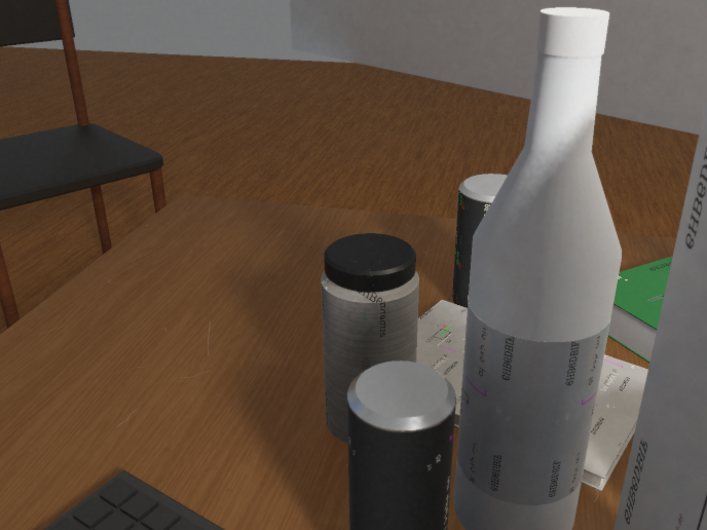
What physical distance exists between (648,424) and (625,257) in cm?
48.2

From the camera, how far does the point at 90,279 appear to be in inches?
28.51

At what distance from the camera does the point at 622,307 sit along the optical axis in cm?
59.5

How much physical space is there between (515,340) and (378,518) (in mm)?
111

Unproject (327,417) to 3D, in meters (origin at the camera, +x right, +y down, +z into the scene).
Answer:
(-0.019, 0.110, 0.502)

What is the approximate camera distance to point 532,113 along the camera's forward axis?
1.066 feet

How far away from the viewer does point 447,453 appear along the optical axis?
33.7cm

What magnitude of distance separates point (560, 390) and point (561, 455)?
4.6 cm

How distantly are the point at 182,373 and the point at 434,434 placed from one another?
0.31 metres

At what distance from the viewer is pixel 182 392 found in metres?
0.55

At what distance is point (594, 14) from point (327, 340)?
26.2 cm

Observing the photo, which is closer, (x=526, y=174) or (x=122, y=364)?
(x=526, y=174)

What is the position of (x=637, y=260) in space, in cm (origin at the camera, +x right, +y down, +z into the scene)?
(31.0, -0.5, 74.9)

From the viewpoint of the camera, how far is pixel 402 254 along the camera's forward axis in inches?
17.64

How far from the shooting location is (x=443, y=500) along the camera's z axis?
1.149ft

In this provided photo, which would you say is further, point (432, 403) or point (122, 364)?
point (122, 364)

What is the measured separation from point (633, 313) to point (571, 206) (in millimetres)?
303

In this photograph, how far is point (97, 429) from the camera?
51.7 centimetres

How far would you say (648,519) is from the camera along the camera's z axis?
308 mm

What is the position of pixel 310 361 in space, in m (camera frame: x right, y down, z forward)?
(-0.036, 0.081, 0.590)
